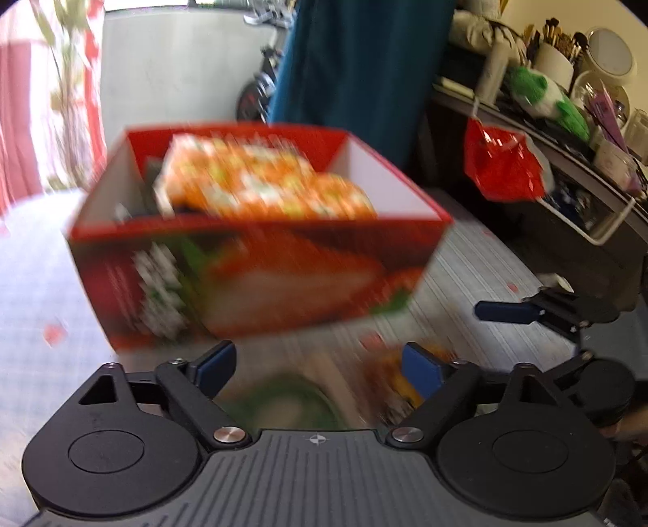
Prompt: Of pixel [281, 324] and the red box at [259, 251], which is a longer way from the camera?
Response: pixel [281, 324]

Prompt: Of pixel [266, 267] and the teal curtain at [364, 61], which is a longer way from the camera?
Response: the teal curtain at [364, 61]

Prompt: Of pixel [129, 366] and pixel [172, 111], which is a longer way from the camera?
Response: pixel [172, 111]

